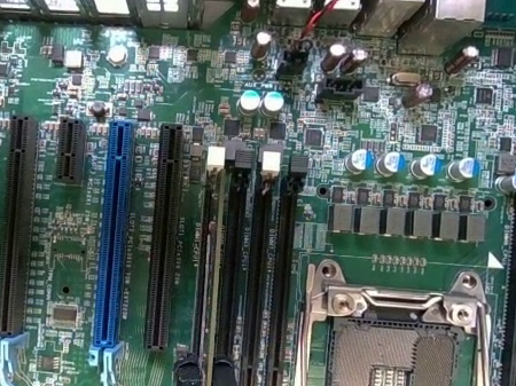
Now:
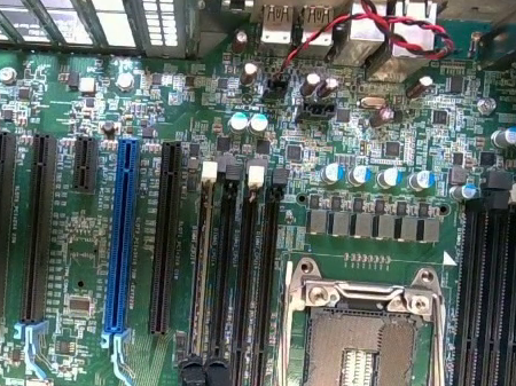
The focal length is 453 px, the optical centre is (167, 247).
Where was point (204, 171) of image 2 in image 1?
[210, 158]
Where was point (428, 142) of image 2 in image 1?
[470, 125]
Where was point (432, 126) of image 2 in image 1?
[475, 106]
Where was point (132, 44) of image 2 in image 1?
[125, 11]
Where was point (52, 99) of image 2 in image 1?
[33, 75]
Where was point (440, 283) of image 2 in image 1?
[485, 289]
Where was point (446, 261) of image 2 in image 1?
[491, 264]
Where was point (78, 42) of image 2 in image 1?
[63, 10]
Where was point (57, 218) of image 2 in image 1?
[39, 213]
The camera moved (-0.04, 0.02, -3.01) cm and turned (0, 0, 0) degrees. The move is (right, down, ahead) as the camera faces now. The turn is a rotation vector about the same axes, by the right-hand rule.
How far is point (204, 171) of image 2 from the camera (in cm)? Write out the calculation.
Match in image 1: (210, 158)
Lens distortion: small
Without the rotation = (210, 158) rotated by (0, 0, 0) degrees = (210, 158)
Parallax in y = 158 - 171 = -13 px
Pixels from centre = 158 - 247 = -89 px
Depth = (focal length · move down - pixels from centre · move ahead) / parallax = (453 · 0.02 - (-89) · (-3.01)) / (-13) = (9.06 - 267.89) / (-13) = -258.83 / (-13) = 19.9 cm
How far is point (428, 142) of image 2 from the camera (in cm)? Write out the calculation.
Match in image 1: (470, 125)
Lens distortion: small
Without the rotation = (470, 125) rotated by (0, 0, 0) degrees = (470, 125)
Parallax in x = 470 - 428 = 42 px
Pixels from centre = 470 - 167 = 303 px
Depth = (focal length · move right - pixels from centre · move ahead) / parallax = (453 · (-0.04) - 303 · (-3.01)) / 42 = (-18.12 - (-912.03)) / 42 = 893.91 / 42 = 21.3 cm
